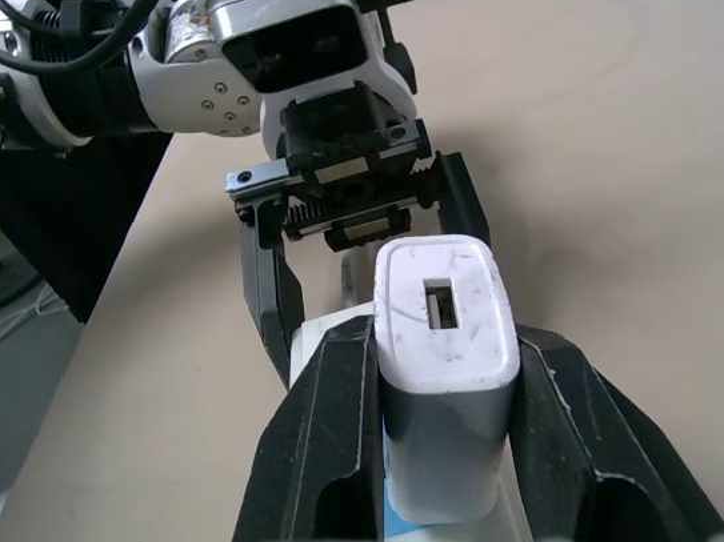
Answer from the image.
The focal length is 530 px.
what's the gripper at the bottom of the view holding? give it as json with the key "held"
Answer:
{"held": "white usb charger"}
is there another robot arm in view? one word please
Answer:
yes
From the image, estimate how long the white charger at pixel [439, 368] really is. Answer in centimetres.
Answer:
around 5.6 cm
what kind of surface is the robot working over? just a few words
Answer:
a plain beige tabletop
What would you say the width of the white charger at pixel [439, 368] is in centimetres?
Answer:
roughly 2.0 cm
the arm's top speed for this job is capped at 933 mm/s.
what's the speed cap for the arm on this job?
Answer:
the arm's speed is capped at 933 mm/s.
